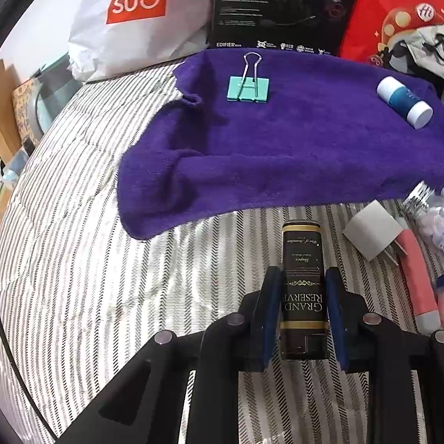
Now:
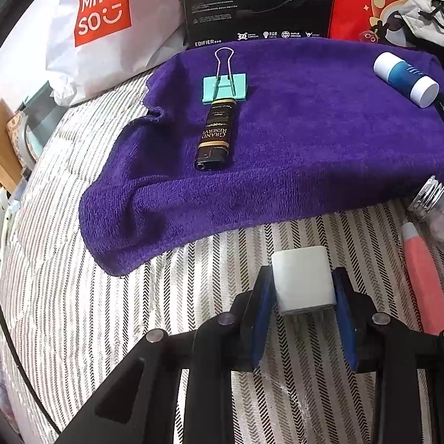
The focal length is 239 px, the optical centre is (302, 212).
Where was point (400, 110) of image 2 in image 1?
[397, 128]
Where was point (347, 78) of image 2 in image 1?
[353, 95]
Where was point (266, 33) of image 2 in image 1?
[283, 45]
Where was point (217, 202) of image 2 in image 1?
[250, 180]
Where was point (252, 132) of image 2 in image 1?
[271, 129]
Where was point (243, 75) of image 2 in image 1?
[266, 80]
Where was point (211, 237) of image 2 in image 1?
[235, 213]
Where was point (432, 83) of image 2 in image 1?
[427, 108]
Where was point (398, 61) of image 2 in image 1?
[399, 85]
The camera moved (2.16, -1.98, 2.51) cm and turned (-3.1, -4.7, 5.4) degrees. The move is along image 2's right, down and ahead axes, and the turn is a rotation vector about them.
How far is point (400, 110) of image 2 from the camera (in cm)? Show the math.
Match in image 1: (397, 128)
Lens distortion: too large to triangulate
Depth ≈ 21.4 cm
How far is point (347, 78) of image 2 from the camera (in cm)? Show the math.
Match in image 1: (353, 95)
Lens distortion: too large to triangulate
Depth ≈ 23.6 cm
